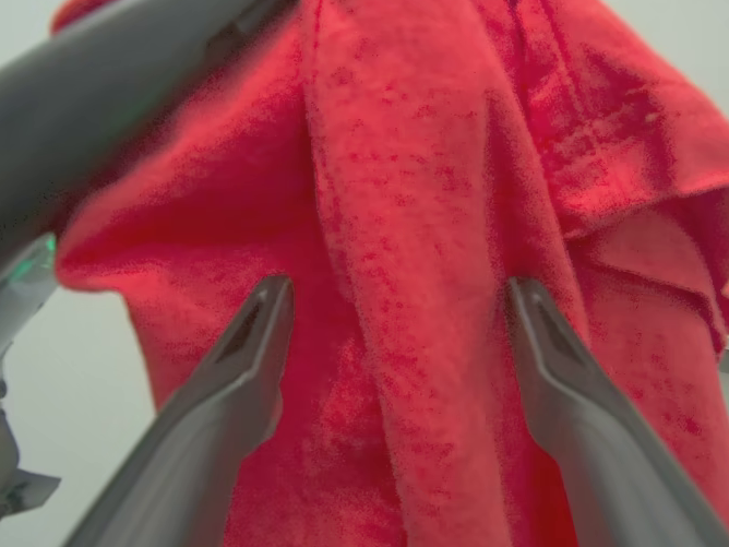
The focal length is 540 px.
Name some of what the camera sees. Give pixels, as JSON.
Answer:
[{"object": "hanging cloth", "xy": [445, 186]}]

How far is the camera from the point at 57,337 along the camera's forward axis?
0.566m

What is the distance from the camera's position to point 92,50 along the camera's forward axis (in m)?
0.085

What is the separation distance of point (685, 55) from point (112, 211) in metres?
0.723

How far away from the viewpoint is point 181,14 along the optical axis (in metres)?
0.088

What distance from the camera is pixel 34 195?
3.43 inches

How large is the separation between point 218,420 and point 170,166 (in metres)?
0.045

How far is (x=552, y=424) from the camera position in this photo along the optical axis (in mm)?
85

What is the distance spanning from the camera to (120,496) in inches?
2.54

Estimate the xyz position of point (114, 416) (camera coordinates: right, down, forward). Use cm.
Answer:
(-28.2, 16.1, 61.7)

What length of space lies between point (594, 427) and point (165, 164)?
8.1cm

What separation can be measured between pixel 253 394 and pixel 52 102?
0.056m

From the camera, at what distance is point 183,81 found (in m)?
0.091

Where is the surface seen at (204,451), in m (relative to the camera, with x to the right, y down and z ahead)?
(-0.021, 0.023, 0.072)

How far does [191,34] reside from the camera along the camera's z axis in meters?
0.088
